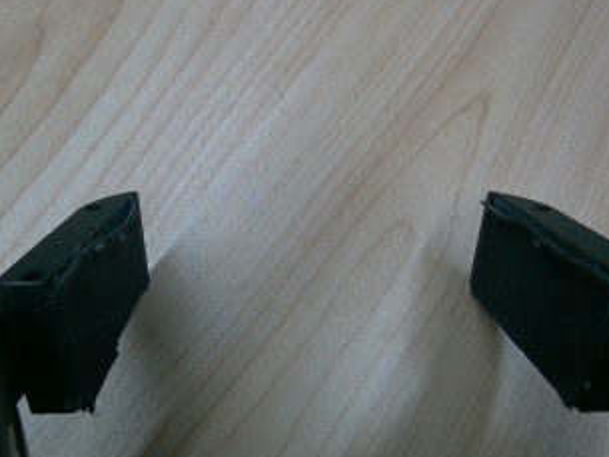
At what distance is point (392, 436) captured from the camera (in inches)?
3.56

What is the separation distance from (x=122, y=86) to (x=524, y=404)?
0.131m

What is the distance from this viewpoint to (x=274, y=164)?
0.381 ft

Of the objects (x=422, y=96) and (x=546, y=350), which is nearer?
(x=546, y=350)

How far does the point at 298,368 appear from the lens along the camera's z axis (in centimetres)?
9.5

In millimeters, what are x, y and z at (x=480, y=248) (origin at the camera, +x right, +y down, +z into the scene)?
(36, 4, 91)

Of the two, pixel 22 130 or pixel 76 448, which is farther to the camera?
pixel 22 130

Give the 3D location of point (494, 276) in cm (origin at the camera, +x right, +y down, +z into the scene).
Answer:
(3.7, 0.9, 8.8)

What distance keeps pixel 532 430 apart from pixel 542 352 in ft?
0.089

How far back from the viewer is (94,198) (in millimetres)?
110

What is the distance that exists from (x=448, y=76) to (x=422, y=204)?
0.148 ft

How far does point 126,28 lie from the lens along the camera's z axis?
5.26 inches

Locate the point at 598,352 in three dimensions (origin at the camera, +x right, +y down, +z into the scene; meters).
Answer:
(0.043, 0.018, 0.065)

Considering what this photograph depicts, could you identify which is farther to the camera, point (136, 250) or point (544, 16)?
point (544, 16)

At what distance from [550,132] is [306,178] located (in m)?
0.071

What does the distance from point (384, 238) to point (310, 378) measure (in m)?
0.038

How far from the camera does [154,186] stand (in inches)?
4.38

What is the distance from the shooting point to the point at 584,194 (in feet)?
0.386

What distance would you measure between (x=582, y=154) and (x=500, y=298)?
2.47 inches

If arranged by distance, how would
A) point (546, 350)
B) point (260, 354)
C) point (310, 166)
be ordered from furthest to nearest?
point (310, 166), point (260, 354), point (546, 350)

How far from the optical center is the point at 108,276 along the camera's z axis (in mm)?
74

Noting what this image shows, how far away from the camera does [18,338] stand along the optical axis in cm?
6.0

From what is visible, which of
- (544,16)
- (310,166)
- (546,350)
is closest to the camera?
(546,350)
